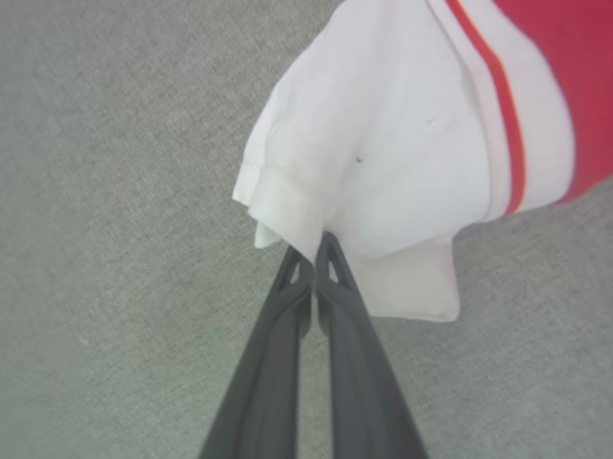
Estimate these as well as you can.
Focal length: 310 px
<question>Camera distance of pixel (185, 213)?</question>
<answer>6 in.</answer>
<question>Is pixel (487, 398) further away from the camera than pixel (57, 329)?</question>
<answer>No.</answer>
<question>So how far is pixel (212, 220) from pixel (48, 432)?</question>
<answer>6 in.</answer>
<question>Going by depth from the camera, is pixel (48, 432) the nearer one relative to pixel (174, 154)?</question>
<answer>No.</answer>
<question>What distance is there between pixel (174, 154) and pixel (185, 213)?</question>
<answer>1 in.</answer>
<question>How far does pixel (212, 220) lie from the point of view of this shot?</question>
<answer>6 in.</answer>
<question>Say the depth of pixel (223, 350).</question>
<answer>6 in.</answer>
